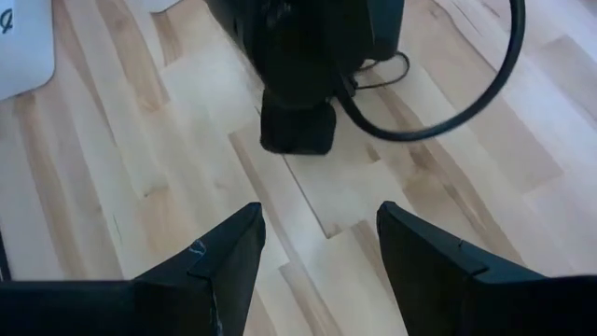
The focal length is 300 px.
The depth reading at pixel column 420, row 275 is 8 cm.
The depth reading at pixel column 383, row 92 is 32 cm.
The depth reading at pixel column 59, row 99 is 41 cm.
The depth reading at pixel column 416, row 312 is 8 cm.
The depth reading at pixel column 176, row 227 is 34 cm.
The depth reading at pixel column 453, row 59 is 31 cm.
